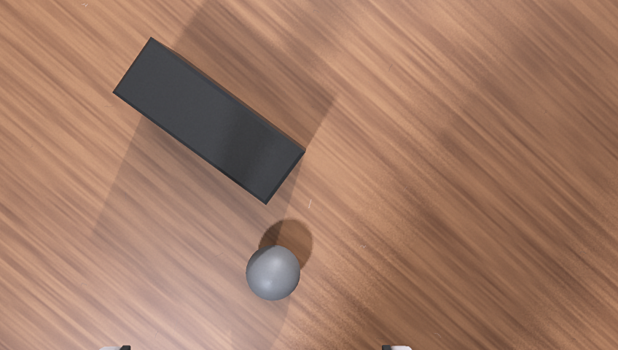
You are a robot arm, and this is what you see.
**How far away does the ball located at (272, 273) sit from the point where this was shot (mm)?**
Around 188 millimeters.

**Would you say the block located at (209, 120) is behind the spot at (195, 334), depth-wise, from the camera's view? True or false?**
False.

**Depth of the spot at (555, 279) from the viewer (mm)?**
It's 213 millimeters away.

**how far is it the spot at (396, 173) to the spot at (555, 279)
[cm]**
About 9.4 centimeters apart.

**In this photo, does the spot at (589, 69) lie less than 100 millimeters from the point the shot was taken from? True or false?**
False.

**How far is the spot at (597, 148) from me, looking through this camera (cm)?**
The spot at (597, 148) sits about 20.7 centimeters away.

